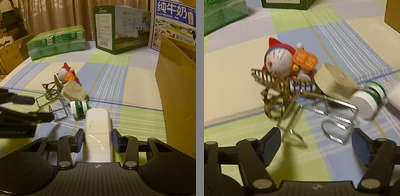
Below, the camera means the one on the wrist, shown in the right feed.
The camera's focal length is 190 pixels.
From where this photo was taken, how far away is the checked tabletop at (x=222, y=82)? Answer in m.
around 0.256 m

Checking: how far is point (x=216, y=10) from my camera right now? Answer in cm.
around 33.9 cm

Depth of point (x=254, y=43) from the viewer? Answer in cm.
around 31.7 cm

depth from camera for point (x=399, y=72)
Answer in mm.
around 243 mm

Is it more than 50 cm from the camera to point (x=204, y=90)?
no

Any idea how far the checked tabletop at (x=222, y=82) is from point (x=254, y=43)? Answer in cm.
around 10.1 cm

